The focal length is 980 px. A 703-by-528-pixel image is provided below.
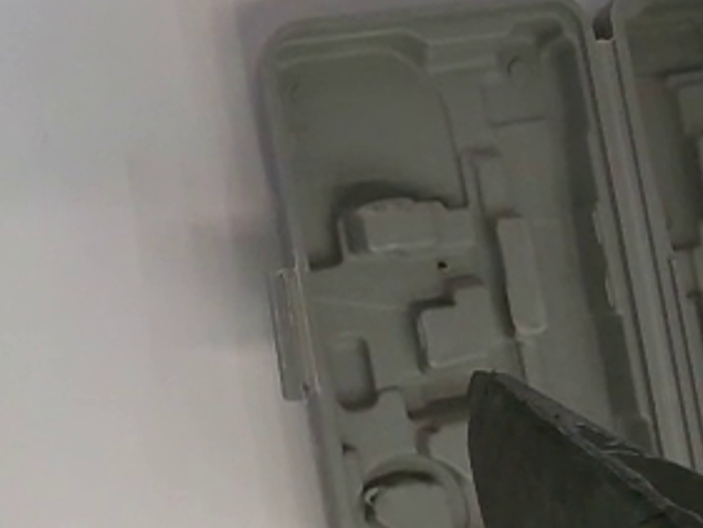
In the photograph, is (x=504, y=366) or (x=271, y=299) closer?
(x=271, y=299)

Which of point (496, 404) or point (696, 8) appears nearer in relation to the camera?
point (496, 404)

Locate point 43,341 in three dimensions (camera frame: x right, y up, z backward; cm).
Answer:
(-10.1, -2.5, -30.8)

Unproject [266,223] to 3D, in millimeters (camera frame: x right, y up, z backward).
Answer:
(-30, 14, -336)

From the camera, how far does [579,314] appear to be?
363mm

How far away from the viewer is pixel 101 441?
0.312 metres

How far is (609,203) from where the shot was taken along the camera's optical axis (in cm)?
35.8

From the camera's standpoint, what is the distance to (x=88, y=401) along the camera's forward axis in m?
0.312

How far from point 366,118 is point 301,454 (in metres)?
0.118

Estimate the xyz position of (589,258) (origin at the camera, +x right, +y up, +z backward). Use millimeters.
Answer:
(82, 2, -362)

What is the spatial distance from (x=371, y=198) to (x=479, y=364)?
69 mm

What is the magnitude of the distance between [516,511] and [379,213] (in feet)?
0.659

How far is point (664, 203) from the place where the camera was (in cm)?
38.0

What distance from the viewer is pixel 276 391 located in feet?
1.093

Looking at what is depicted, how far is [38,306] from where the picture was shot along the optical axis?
0.309 metres

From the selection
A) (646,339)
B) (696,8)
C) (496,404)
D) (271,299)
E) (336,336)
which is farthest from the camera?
(696,8)

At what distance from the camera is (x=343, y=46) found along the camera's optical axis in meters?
0.336

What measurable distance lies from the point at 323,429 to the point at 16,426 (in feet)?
0.327

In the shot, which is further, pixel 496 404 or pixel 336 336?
pixel 336 336

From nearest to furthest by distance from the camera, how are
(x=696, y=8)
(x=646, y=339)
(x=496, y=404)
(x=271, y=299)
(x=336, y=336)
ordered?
(x=496, y=404)
(x=271, y=299)
(x=336, y=336)
(x=646, y=339)
(x=696, y=8)

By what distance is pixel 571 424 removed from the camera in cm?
12.5

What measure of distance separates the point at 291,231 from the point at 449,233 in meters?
0.057

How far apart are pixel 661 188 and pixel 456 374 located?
106 millimetres
